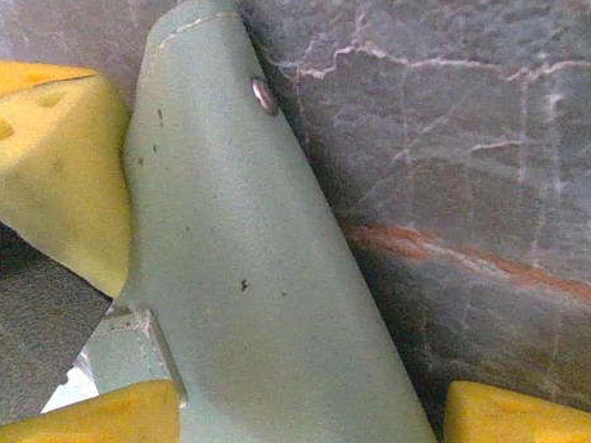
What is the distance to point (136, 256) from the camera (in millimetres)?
102

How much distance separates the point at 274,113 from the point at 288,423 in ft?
0.16

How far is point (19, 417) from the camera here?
9.3cm

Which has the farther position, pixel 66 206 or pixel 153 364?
pixel 153 364

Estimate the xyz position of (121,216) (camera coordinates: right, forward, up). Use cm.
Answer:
(-3.3, 9.7, 0.1)

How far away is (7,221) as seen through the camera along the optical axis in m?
0.07

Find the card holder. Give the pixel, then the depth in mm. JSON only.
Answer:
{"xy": [265, 295], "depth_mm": 77}

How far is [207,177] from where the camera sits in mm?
76

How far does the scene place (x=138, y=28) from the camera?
0.330 feet

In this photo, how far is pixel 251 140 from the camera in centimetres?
7.4

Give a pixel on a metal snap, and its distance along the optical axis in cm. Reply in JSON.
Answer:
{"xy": [264, 93], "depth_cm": 7.5}

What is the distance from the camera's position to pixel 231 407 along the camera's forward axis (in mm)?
94

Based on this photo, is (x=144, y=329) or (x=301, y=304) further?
(x=144, y=329)

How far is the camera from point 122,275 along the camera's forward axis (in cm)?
9.7

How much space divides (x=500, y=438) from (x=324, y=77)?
58mm

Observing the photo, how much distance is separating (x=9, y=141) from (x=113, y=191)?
20mm

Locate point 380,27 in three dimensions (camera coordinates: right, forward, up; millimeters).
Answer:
(11, 65, 26)

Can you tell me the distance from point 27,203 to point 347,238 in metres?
0.05
